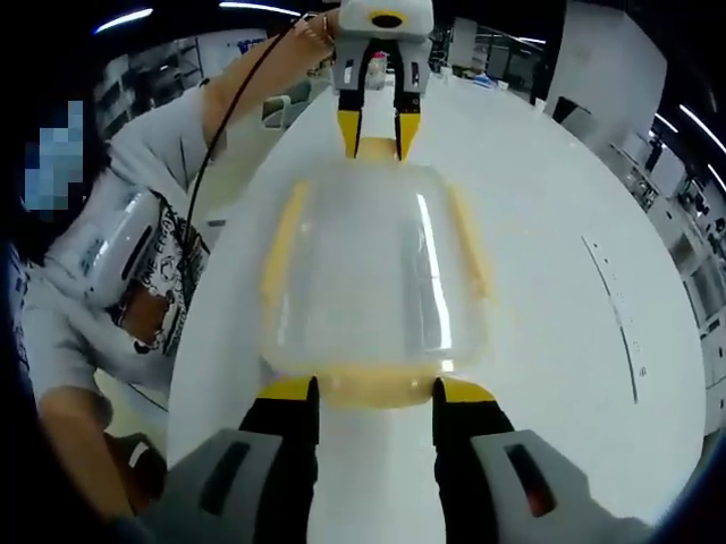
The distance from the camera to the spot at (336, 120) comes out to 488 millimetres.
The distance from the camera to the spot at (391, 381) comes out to 115 millimetres.
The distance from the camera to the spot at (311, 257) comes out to 236 millimetres.
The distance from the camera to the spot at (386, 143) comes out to 215 millimetres.
